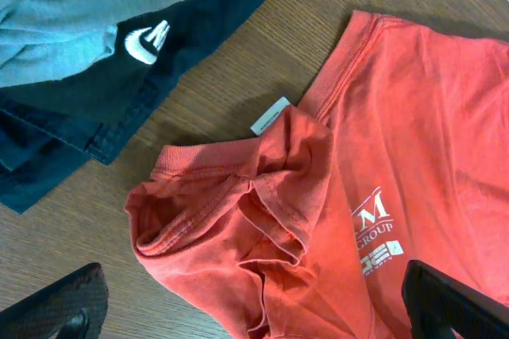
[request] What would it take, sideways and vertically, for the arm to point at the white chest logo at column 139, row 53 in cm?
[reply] Left 5.6 cm; up 5.8 cm.
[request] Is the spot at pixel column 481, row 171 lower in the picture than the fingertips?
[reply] No.
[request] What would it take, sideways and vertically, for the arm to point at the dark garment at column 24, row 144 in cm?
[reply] Left 11.8 cm; up 1.5 cm.
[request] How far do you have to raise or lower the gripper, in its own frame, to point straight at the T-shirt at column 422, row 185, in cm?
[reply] Down 5.5 cm.
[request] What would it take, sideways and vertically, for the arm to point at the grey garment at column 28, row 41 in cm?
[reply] Left 8.5 cm; up 6.5 cm.
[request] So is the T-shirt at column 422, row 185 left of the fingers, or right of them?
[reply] Right.
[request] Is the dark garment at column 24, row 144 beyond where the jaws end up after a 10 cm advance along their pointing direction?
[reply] No.
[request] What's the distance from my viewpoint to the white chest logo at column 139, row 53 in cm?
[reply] Roughly 14.7 cm.
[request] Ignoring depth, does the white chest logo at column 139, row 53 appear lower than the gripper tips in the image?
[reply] No.
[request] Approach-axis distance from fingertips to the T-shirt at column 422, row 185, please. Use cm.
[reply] Roughly 16.0 cm.
